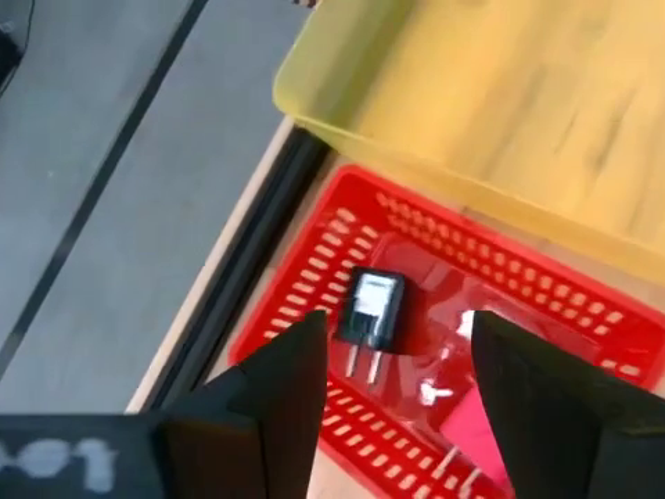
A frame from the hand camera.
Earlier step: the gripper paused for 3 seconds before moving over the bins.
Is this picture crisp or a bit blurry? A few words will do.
A bit blurry

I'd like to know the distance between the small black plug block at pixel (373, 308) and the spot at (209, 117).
1.493 m

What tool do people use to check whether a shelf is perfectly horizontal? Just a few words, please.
A spirit level

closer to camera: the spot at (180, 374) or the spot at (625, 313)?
the spot at (625, 313)

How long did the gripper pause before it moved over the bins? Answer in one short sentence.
The gripper paused for 3 seconds.

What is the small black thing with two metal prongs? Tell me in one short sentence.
It looks like a plug or power adapter.

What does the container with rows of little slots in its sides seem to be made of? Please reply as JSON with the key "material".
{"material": "plastic"}

